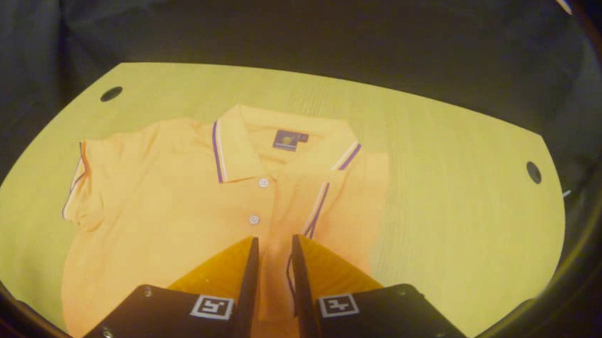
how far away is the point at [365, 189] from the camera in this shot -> roughly 230 millimeters
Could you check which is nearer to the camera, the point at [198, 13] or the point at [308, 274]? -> the point at [308, 274]
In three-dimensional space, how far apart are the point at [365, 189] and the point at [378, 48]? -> roughly 265 millimeters
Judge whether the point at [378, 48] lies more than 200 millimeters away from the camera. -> yes
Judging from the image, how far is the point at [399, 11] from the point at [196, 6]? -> roughly 351 millimeters
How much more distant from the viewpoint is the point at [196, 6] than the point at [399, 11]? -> roughly 40 millimeters
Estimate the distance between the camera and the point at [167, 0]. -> roughly 253 millimeters
